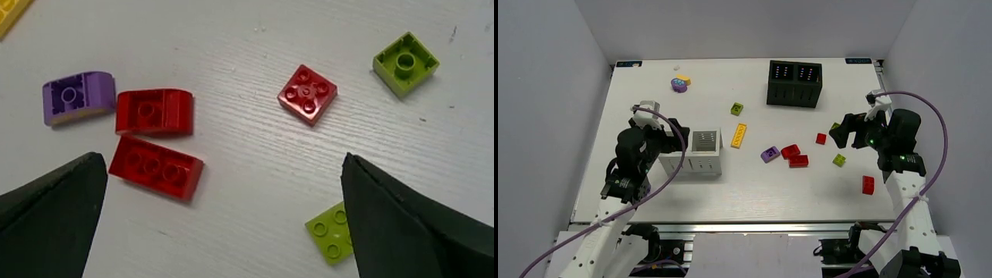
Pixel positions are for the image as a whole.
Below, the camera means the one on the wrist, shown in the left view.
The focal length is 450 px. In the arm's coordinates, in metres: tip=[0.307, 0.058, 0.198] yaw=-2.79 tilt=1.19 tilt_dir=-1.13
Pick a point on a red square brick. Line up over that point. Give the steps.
Red square brick: at (307, 94)
Spot straight below the gripper: (286, 210)
Error right in the picture: about 0.019 m
Error up in the picture: about 0.080 m
Picture right, in the arm's axes = (cos(yaw), sin(yaw)) = (cos(-2.79), sin(-2.79)) = (-0.939, -0.344)
Picture up, in the arm's axes = (-sin(yaw), cos(yaw)) = (0.344, -0.939)
Move = error right * picture right + error up * picture up = 0.019 * (-0.939, -0.344) + 0.080 * (0.344, -0.939) = (0.010, -0.082) m
New position = tip + move = (0.307, 0.058) + (0.010, -0.082) = (0.317, -0.024) m
Length of the move = sqrt(0.010^2 + (-0.082)^2) = 0.083 m
Already lined up (within 0.02 m)? 0.083 >= 0.02, so no
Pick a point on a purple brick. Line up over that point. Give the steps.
Purple brick: at (79, 96)
Spot straight below the gripper: (286, 210)
Error right in the picture: about -0.167 m
Error up in the picture: about 0.090 m
Picture right, in the arm's axes = (cos(yaw), sin(yaw)) = (cos(-2.79), sin(-2.79)) = (-0.939, -0.344)
Picture up, in the arm's axes = (-sin(yaw), cos(yaw)) = (0.344, -0.939)
Move = error right * picture right + error up * picture up = -0.167 * (-0.939, -0.344) + 0.090 * (0.344, -0.939) = (0.188, -0.027) m
New position = tip + move = (0.307, 0.058) + (0.188, -0.027) = (0.495, 0.031) m
Length of the move = sqrt(0.188^2 + (-0.027)^2) = 0.190 m
Already lined up (within 0.02 m)? 0.190 >= 0.02, so no
